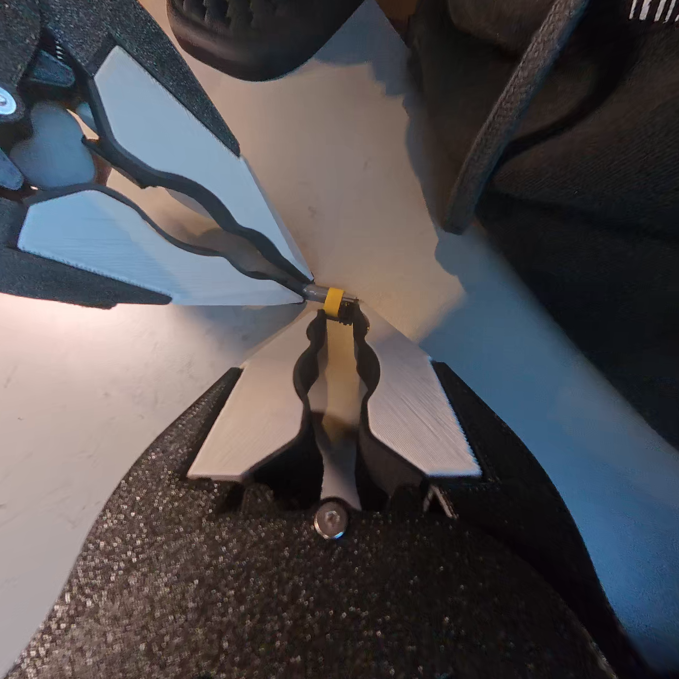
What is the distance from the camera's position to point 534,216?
0.109m

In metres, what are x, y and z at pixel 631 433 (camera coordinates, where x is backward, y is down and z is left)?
(-0.127, 0.042, -0.130)

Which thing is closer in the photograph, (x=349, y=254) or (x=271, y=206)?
(x=271, y=206)

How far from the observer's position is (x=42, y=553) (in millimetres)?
145

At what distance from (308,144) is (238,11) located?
103mm

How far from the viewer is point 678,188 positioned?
7.3 cm

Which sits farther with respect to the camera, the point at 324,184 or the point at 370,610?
the point at 324,184

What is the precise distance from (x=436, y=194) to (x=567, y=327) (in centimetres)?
9.8

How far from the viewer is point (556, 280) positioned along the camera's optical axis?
118 mm

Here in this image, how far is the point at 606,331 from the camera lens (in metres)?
0.112

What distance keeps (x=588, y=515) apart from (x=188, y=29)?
1.214 ft

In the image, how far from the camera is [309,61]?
199 mm

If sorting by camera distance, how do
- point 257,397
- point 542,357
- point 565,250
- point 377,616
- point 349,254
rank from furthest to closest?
point 349,254
point 542,357
point 565,250
point 257,397
point 377,616

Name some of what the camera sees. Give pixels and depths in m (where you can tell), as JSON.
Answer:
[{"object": "pale tabletop", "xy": [73, 386], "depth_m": 0.164}, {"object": "yellow band", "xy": [333, 302]}, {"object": "thin metal pin", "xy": [315, 291], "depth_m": 0.154}]

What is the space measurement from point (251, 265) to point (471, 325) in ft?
0.417

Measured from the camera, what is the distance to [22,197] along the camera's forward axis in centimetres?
7.9

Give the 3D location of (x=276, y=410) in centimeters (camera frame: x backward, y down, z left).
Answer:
(-7.9, 2.0, 1.8)

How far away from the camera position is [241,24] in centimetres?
18.7
